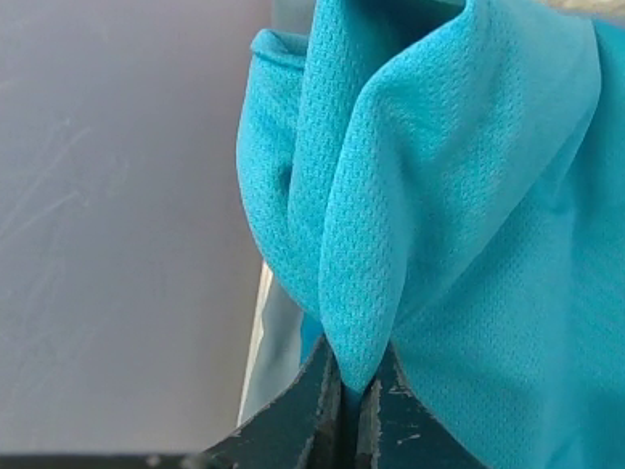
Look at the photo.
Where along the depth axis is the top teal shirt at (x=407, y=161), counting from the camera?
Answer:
I'd say 4.8 inches.
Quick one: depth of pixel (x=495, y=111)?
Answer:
4.9 inches or so.
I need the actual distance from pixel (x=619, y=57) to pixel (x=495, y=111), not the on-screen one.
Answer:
Around 4.5 inches.
